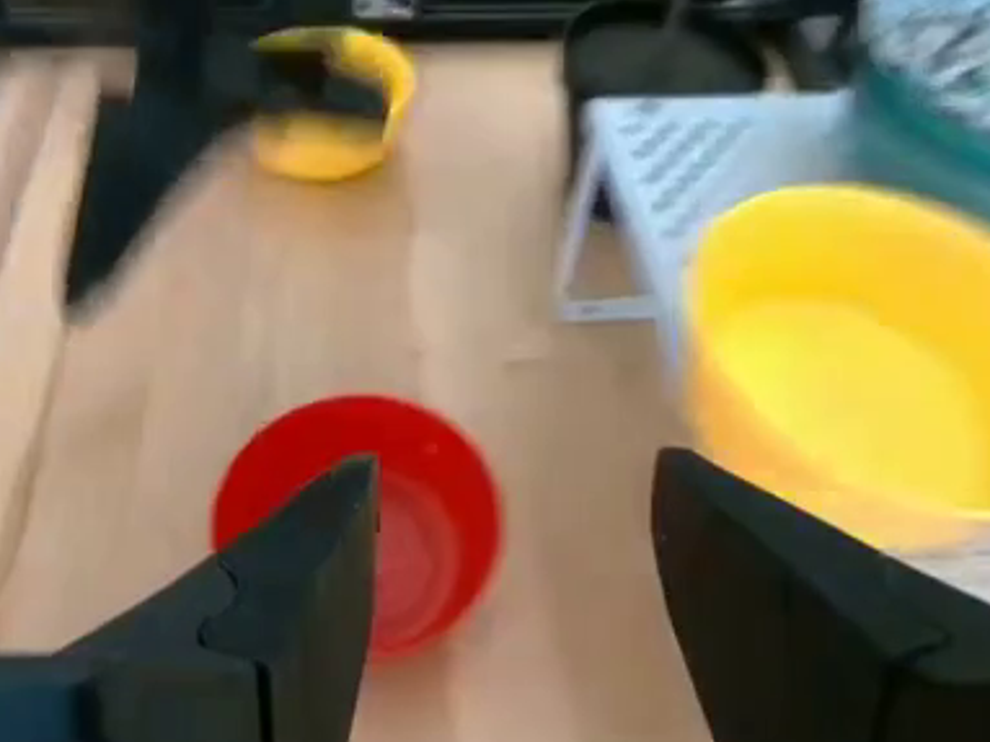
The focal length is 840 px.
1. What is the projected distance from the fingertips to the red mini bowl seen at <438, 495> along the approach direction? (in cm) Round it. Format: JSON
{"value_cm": 24}
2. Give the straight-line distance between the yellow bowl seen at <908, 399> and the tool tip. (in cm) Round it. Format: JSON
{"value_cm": 22}
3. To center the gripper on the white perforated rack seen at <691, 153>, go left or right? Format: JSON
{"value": "right"}
